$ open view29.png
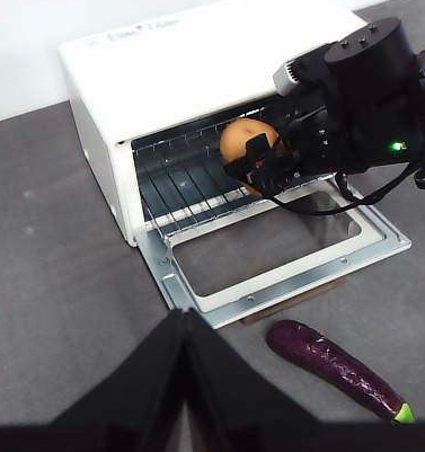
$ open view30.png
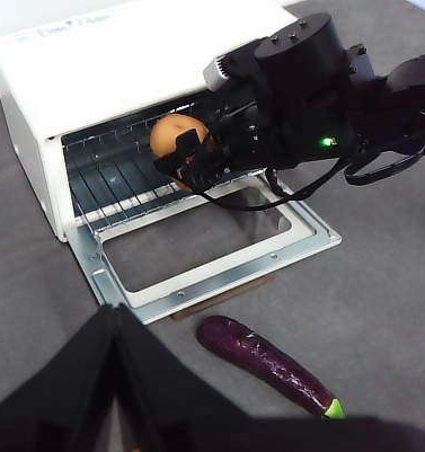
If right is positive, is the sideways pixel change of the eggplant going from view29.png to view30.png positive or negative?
negative
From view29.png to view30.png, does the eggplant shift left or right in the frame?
left
